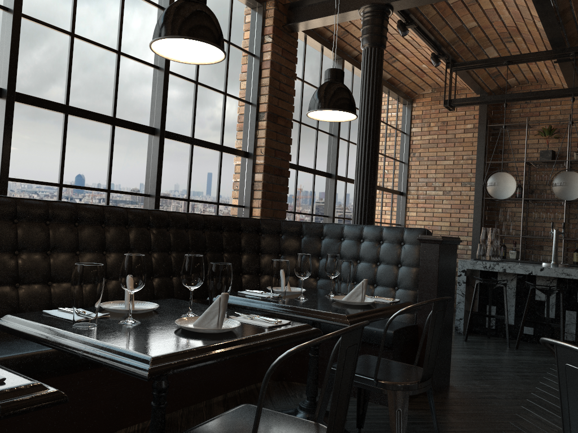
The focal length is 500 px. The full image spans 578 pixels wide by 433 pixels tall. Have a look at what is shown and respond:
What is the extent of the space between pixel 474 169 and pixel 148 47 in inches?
223

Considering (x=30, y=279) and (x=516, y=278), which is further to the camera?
(x=516, y=278)

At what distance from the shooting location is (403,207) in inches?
337

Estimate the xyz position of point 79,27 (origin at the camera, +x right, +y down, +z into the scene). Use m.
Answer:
(-1.51, -1.36, 3.60)

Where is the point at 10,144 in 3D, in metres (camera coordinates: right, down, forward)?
(-1.76, -0.46, 3.15)

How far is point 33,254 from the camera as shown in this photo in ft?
9.06

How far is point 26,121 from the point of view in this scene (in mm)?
3315

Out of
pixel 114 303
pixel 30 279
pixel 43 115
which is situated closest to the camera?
pixel 114 303

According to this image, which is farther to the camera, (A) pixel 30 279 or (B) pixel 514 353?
(B) pixel 514 353

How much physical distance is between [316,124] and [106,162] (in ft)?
10.2

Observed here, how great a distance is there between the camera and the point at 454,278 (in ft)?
12.8

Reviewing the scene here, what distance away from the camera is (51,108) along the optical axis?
11.3 ft

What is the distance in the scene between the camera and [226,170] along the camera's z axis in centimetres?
493

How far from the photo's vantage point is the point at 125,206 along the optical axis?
13.0ft

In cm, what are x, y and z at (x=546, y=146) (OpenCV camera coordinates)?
(398, -109, 775)

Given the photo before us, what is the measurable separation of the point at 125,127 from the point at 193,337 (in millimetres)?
2741

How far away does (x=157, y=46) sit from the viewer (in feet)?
6.41

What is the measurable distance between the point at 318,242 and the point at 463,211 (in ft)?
14.9

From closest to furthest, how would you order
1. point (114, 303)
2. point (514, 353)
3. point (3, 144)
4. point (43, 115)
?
1. point (114, 303)
2. point (3, 144)
3. point (43, 115)
4. point (514, 353)

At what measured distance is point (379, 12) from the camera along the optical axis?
4.60m

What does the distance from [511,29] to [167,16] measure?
533cm

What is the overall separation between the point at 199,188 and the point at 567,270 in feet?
13.2

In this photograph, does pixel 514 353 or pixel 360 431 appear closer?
pixel 360 431
